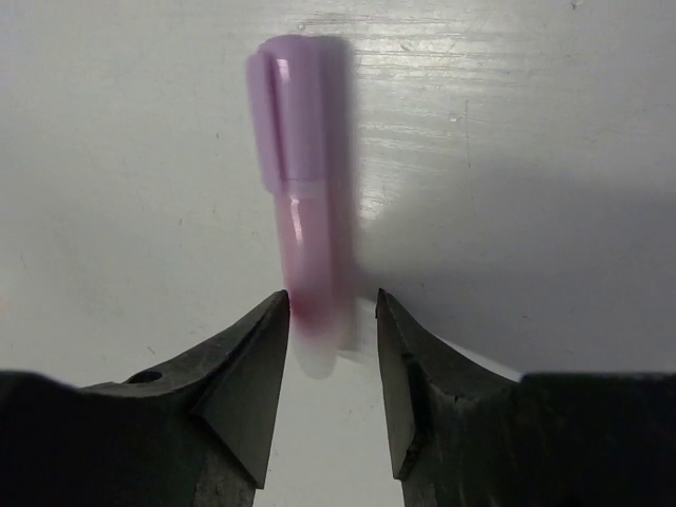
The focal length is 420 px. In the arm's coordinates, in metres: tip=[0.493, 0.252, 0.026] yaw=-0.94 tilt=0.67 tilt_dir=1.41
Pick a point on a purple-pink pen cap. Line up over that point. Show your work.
Purple-pink pen cap: at (282, 71)
Going straight down, the gripper lands at: (331, 302)
Error right in the image ≈ -0.010 m
Error up in the image ≈ 0.076 m
Image right, in the arm's axes = (cos(yaw), sin(yaw)) = (cos(-0.94), sin(-0.94)) = (0.590, -0.808)
Image up, in the arm's axes = (-sin(yaw), cos(yaw)) = (0.808, 0.590)
Move = error right × image right + error up × image up = -0.010 × (0.590, -0.808) + 0.076 × (0.808, 0.590) = (0.056, 0.053) m
Target = tip + move = (0.493, 0.252) + (0.056, 0.053) = (0.549, 0.305) m
Distance to move = √(0.056² + 0.053²) = 0.077 m
Lined up already (within 0.02 m)? 0.077 ≥ 0.02, so no
